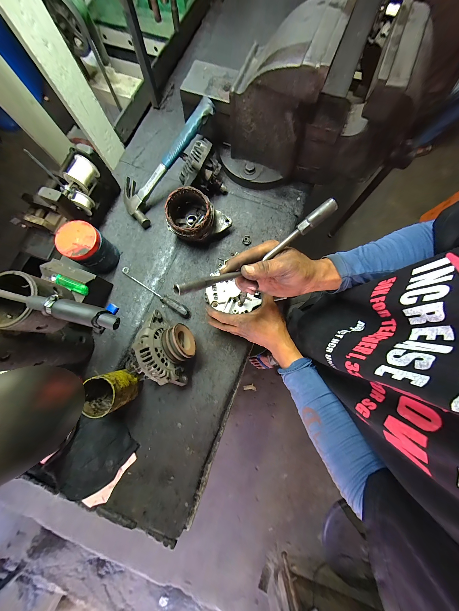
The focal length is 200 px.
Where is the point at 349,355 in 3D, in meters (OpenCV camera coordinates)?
(0.149, 0.062, 0.242)

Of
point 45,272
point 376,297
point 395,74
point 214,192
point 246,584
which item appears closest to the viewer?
point 376,297

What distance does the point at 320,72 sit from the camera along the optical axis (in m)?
0.327

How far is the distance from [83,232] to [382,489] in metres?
0.676

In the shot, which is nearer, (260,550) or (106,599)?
(260,550)

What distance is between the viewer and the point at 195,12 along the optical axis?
2.624ft

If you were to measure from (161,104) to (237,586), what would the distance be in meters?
2.366

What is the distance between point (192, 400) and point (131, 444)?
0.170 metres

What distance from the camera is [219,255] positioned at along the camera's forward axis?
557 mm

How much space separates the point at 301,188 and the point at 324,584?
6.441 ft

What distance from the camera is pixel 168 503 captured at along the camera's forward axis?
44.1 centimetres

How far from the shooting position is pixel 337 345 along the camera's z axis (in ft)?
0.891

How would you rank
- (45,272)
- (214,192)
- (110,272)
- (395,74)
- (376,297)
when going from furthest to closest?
1. (214,192)
2. (110,272)
3. (45,272)
4. (395,74)
5. (376,297)

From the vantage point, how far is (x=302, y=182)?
1.921 ft

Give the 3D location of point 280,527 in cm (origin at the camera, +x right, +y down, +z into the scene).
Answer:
(30.2, 132.6, 116.7)

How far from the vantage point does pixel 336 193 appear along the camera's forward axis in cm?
59.1

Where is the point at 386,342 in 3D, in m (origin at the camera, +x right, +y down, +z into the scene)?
(0.177, 0.042, 0.221)

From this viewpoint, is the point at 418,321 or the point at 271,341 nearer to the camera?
the point at 418,321

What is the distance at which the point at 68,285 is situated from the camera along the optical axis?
0.438 meters

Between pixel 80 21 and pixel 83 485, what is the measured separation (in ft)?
4.217

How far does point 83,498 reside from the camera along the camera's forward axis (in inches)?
16.90

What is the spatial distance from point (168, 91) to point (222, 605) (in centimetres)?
248.9

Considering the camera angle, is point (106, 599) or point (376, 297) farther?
point (106, 599)
